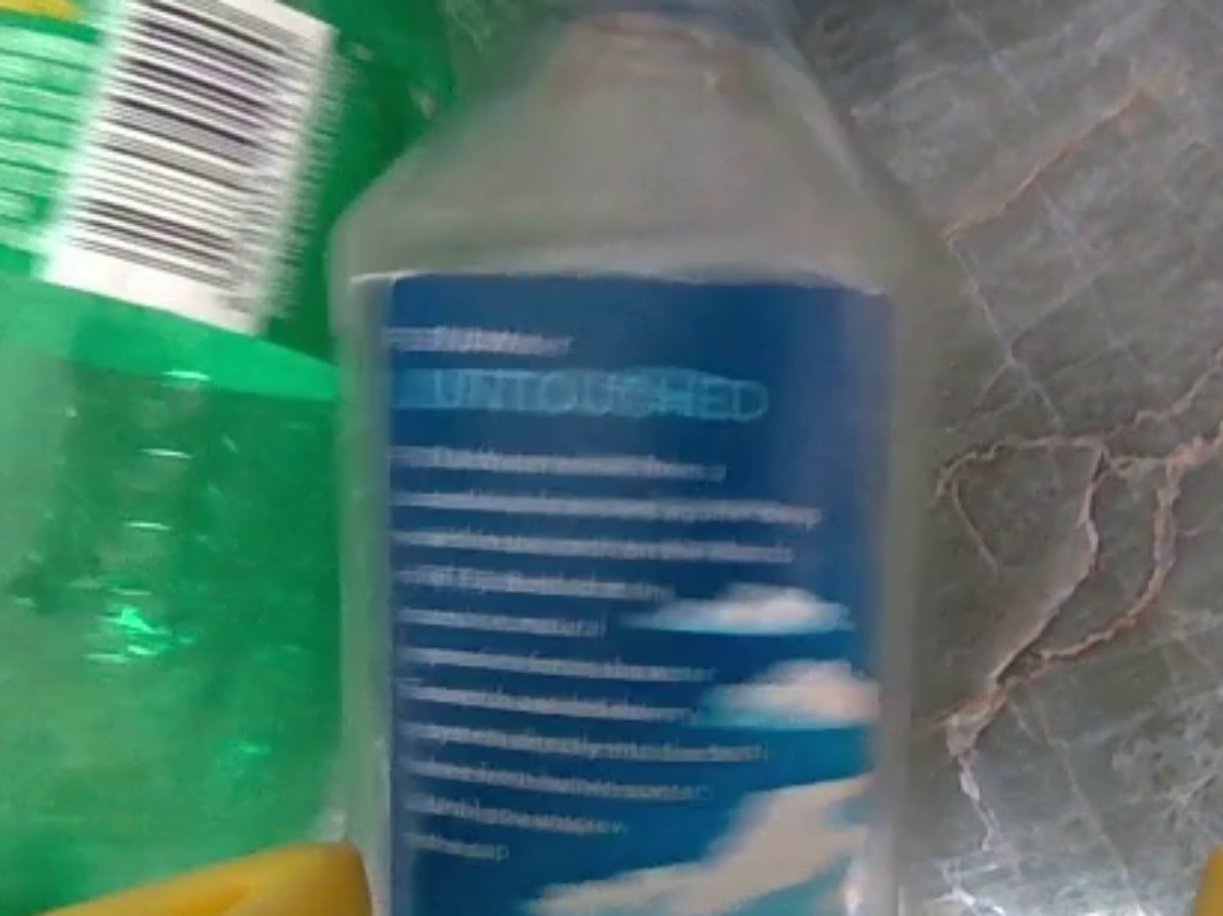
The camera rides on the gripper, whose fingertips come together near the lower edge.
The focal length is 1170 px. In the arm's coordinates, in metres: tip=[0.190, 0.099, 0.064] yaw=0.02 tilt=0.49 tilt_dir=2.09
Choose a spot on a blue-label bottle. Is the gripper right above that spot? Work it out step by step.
Blue-label bottle: at (635, 655)
Spot straight below the gripper: (784, 903)
Error right in the image ≈ -0.009 m
Error up in the image ≈ 0.021 m
Image right, in the arm's axes = (cos(yaw), sin(yaw)) = (cos(0.02), sin(0.02)) = (1.000, 0.020)
Image up, in the arm's axes = (-sin(yaw), cos(yaw)) = (-0.020, 1.000)
Move = error right * image right + error up * image up = -0.009 * (1.000, 0.020) + 0.021 * (-0.020, 1.000) = (-0.009, 0.021) m
Target = tip + move = (0.190, 0.099) + (-0.009, 0.021) = (0.181, 0.120) m
Distance to move = sqrt((-0.009)^2 + 0.021^2) = 0.023 m
Lined up (within 0.02 m)? 0.023 >= 0.02, so no
